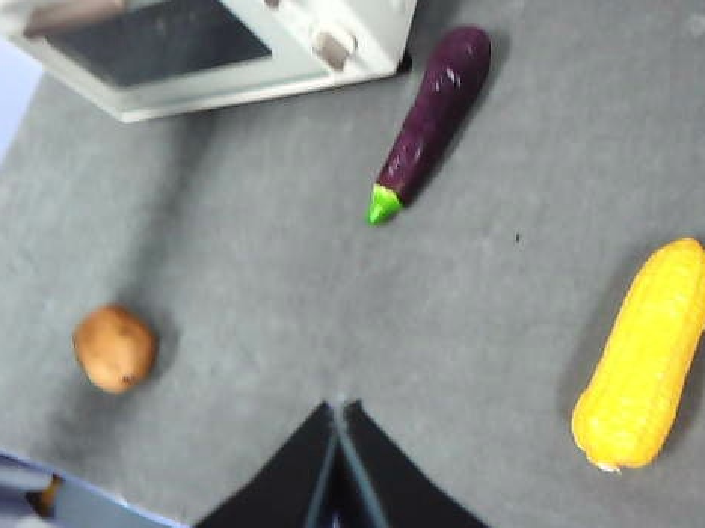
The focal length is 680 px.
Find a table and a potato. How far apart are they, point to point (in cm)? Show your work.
Table: pixel (243, 319), depth ≈ 58.3 cm
Potato: pixel (116, 347), depth ≈ 58.0 cm
Difference in the image plane ≈ 11.0 cm
Depth difference = 58.3 − 58.0 = 0.3 cm
Distance = √(difference in the image plane² + depth difference²) = √(11.0² + 0.3²) = 11.0 cm
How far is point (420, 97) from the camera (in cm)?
51.6
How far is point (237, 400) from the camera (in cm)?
55.2
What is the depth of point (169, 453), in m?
0.569
